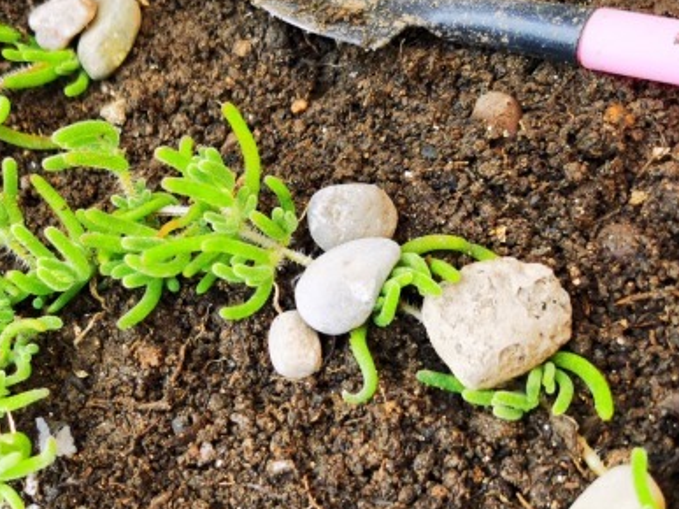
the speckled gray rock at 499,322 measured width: 0.028 metres
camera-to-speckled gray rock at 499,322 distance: 0.307 metres
